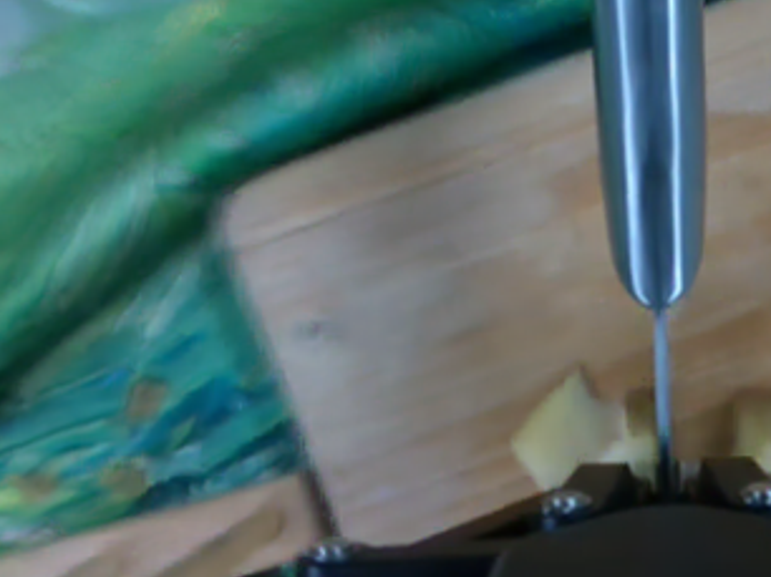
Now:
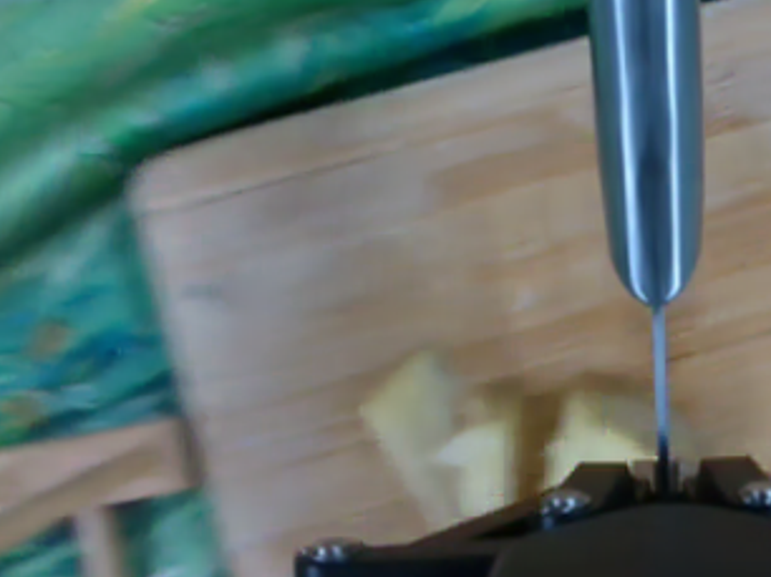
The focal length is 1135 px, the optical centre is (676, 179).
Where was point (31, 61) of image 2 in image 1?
[78, 93]
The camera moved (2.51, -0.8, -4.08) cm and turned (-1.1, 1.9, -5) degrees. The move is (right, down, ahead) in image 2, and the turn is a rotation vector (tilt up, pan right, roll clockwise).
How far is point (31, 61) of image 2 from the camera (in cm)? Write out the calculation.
Match in image 1: (78, 93)
Lens distortion: small
Corrected for the turn = (78, 93) rotated by (1.1, -1.9, 5) degrees = (39, 15)
Shift in y = 15 - 61 = -46 px
Pixels from centre = 15 - 179 = -164 px
Depth = (focal length × move down - pixels from centre × move ahead) / shift = (1135 × (-0.8) - (-164) × (-4.08)) / (-46) = (-908 - 669.12) / (-46) = -1577.12 / (-46) = 34.3 cm
